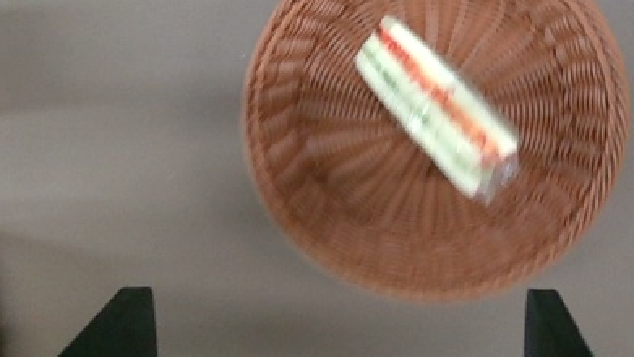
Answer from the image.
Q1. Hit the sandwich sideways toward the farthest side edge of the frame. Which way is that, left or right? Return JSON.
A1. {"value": "left"}

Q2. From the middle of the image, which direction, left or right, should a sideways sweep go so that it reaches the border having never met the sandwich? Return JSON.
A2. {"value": "left"}

